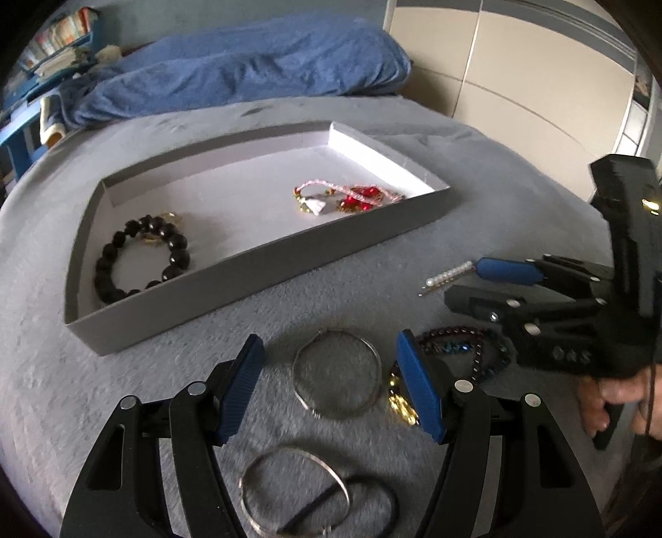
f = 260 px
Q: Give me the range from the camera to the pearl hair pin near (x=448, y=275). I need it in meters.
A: 0.176 m
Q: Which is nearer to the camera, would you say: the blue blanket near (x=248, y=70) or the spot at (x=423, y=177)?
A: the spot at (x=423, y=177)
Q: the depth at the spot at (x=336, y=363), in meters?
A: 0.124 m
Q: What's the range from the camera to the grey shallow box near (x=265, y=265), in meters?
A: 0.132 m
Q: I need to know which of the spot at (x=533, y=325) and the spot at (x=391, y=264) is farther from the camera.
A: the spot at (x=391, y=264)
